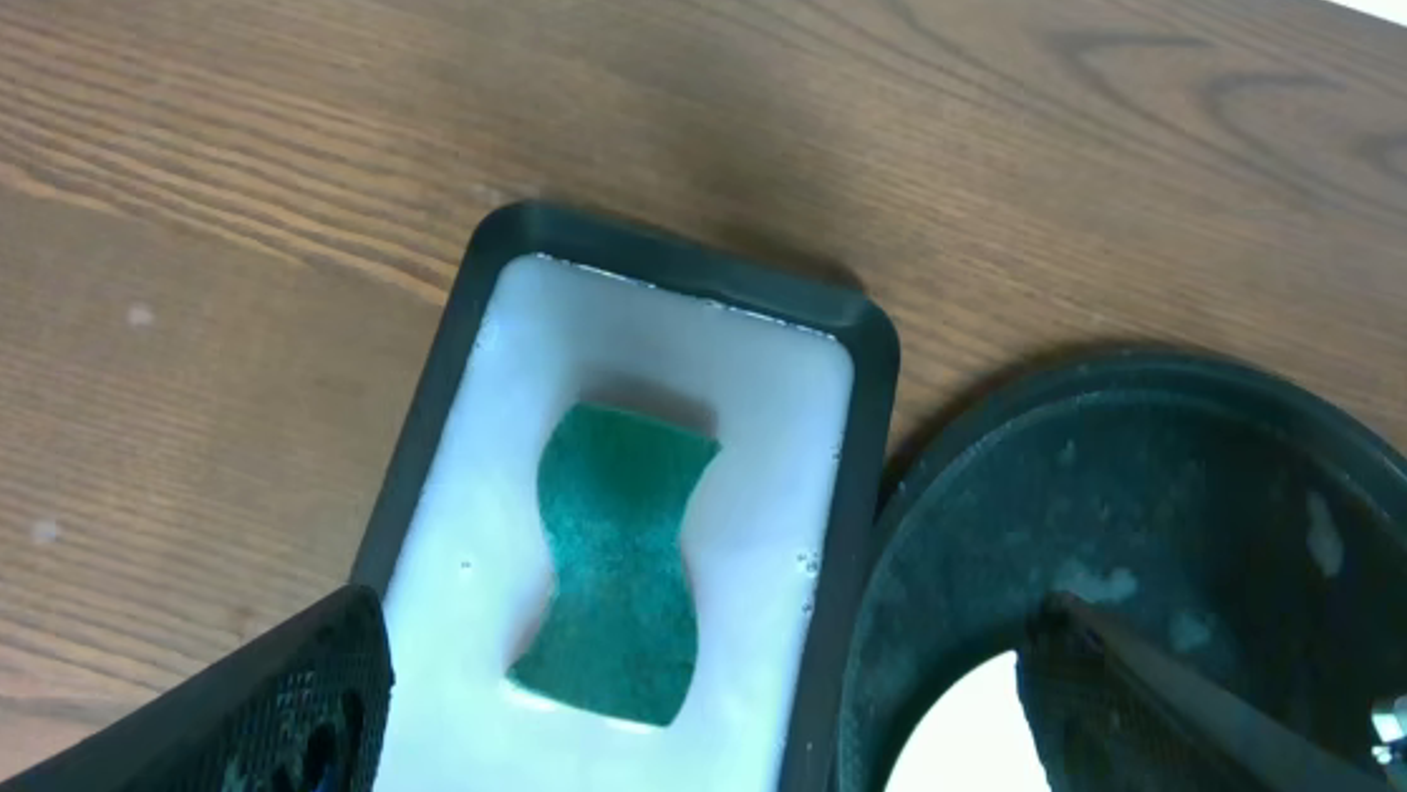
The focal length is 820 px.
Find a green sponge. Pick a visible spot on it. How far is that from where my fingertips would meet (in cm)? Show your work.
Where the fingertips would meet: pixel (697, 631), depth ≈ 9.5 cm
Green sponge: pixel (608, 659), depth ≈ 30.5 cm
Ahead = object depth − fingertip depth = 30.5 − 9.5 = 21.0 cm
Right of the fingertips ≈ -3.5 cm
Down from the fingertips ≈ 8.5 cm
Distance = √(ahead² + right² + down²) = √(21.0² + (-3.5)² + 8.5²) = 22.9 cm
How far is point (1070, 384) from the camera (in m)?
0.390
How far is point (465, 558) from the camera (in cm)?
33.4
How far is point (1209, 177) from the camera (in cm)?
45.4
